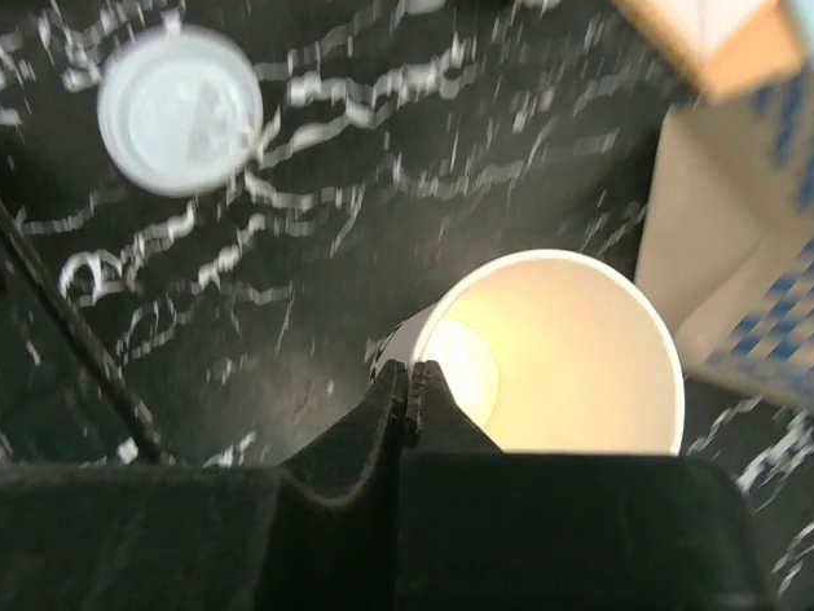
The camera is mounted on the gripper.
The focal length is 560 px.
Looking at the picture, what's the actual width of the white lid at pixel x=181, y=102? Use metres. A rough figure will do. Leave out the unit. 0.09
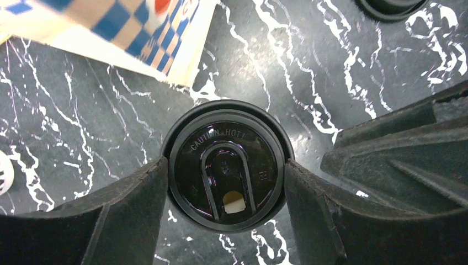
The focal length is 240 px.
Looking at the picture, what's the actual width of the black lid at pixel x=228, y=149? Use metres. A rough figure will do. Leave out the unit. 0.08
